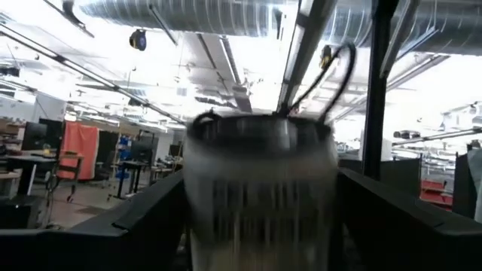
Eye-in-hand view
In the left-right direction, how far is the can near (260,196) from the fingers?

Left: 0.4 cm

